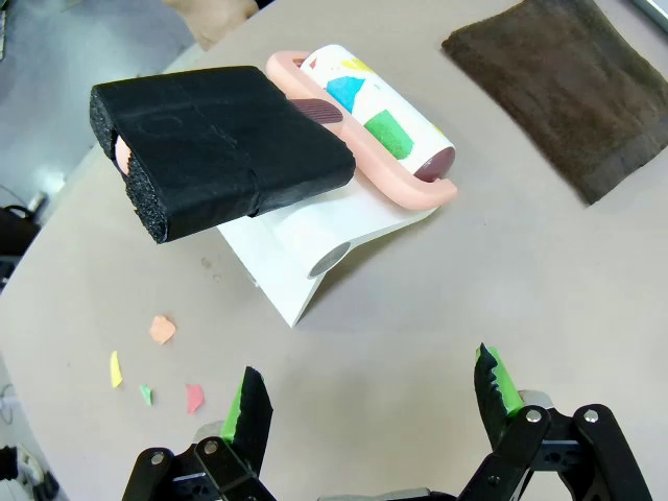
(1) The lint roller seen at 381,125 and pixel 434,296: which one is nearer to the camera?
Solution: The lint roller seen at 381,125
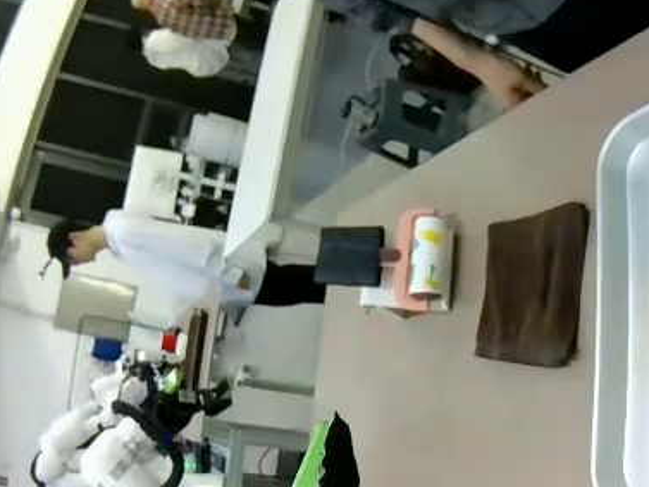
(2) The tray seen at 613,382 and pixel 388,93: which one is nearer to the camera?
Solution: The tray seen at 613,382
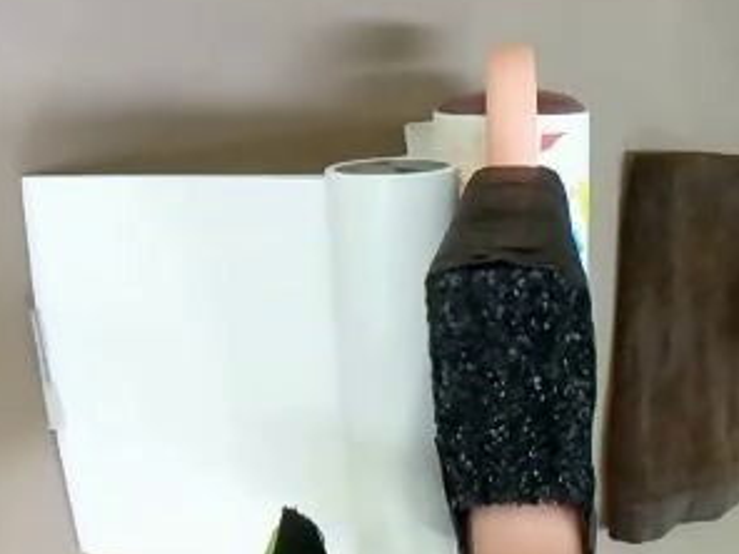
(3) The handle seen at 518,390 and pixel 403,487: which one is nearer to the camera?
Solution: The handle seen at 518,390
